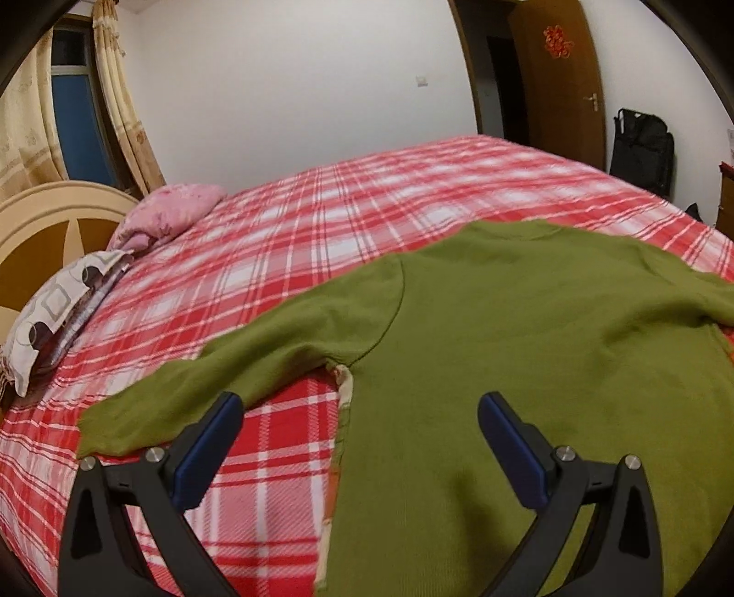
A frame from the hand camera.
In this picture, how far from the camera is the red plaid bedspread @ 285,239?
47.1 centimeters
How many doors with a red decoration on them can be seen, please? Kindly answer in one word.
One
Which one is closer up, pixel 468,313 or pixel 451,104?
Pixel 468,313
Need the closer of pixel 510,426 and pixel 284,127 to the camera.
Pixel 510,426
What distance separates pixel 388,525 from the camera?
11.6 centimeters
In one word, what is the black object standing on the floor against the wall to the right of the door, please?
Bag
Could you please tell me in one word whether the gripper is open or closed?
Open
